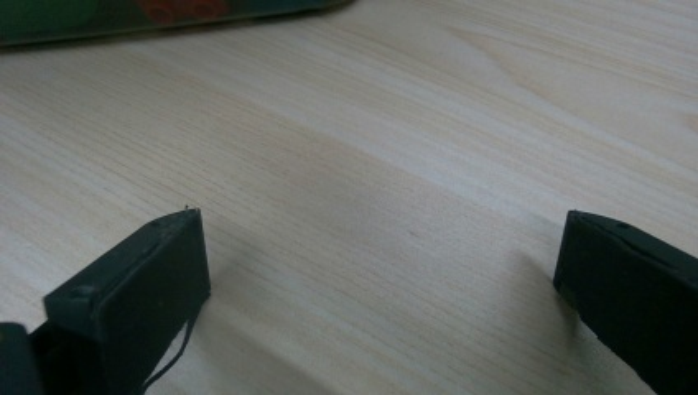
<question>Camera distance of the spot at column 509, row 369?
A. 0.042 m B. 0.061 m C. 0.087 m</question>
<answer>C</answer>
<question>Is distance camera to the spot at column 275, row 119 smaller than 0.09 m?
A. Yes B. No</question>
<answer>B</answer>
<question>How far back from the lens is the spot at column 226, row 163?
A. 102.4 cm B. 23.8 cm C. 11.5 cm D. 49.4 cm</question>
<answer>C</answer>
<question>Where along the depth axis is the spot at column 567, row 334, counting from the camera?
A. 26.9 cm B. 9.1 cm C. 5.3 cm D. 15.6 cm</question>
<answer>B</answer>
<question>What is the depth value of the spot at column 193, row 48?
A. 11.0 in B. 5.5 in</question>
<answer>B</answer>
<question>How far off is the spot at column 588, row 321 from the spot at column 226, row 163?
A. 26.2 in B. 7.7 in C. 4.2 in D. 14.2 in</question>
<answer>C</answer>
